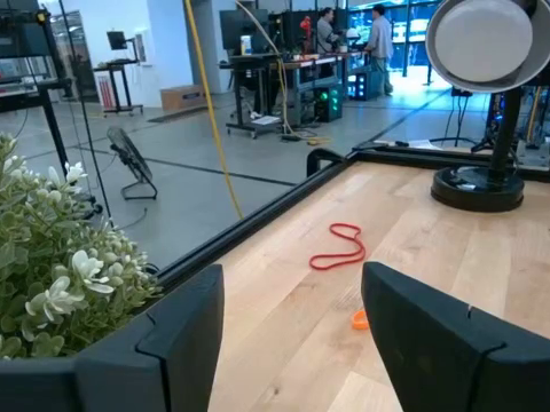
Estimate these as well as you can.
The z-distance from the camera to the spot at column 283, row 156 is 410 centimeters.
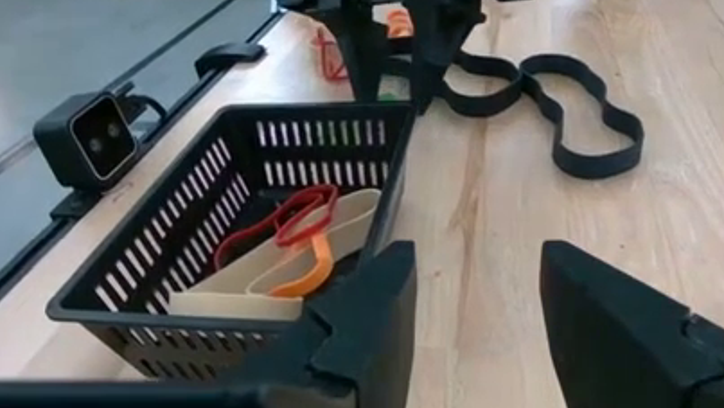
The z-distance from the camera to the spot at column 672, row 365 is 6 centimeters.
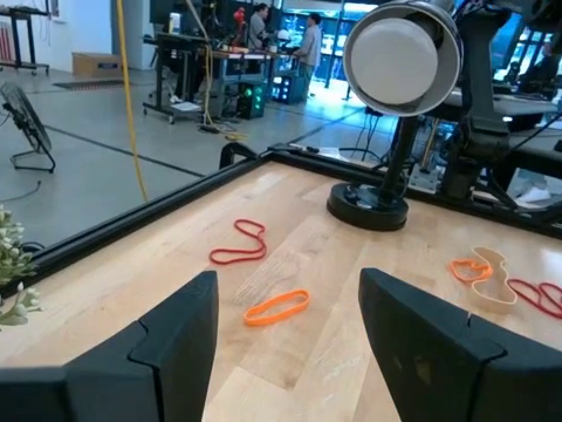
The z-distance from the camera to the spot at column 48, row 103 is 458 centimeters.
